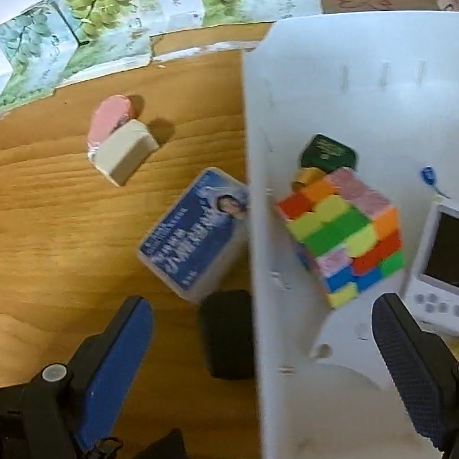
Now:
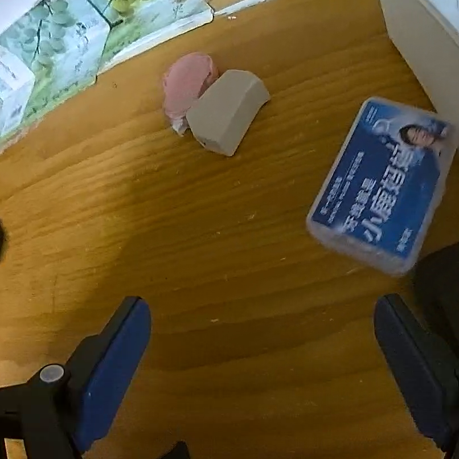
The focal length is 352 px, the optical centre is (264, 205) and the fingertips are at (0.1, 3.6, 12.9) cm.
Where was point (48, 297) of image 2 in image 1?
out of view
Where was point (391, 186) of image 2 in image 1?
[194, 238]
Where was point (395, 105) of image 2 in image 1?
[225, 176]
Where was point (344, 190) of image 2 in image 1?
[164, 233]
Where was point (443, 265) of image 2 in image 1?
[220, 304]
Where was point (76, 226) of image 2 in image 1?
[9, 211]
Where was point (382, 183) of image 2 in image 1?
[189, 235]
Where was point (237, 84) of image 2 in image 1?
[132, 133]
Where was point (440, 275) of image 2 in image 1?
[215, 311]
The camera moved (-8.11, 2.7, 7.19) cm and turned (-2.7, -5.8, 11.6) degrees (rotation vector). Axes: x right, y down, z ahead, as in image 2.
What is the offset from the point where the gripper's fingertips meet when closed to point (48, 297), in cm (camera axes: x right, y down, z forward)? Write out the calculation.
Same point in image 1: out of view, so can't triangulate
Estimated depth ≈ 25.8 cm
Right of the camera ≈ -18.9 cm
Down from the camera ≈ 8.0 cm
Offset = (right, down, depth) - fingertips = (-18.9, 8.0, 25.8) - (0.1, 3.6, 12.9) = (-19.0, 4.4, 12.9) cm
Between the fingers? no
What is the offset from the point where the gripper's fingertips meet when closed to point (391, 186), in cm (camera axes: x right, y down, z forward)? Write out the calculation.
Same point in image 1: (194, 238)
Lens distortion: small
Without the rotation = (194, 238) rotated by (2.7, 5.8, -11.6) degrees = (237, 231)
Shift in x = 237 - 391 = -154 px
Pixels from centre = 237 - 264 = -27 px
Depth = (focal length × move right - pixels from centre × move ahead) / shift = (352 × (-8.11) - (-27) × 7.19) / (-154) = (-2854.72 - (-194.13)) / (-154) = -2660.59 / (-154) = 17.3 cm
Right of the camera ≈ 6.6 cm
Down from the camera ≈ -1.0 cm
Offset = (right, down, depth) - fingertips = (6.6, -1.0, 17.3) - (0.1, 3.6, 12.9) = (6.5, -4.6, 4.4) cm
Between the fingers? no
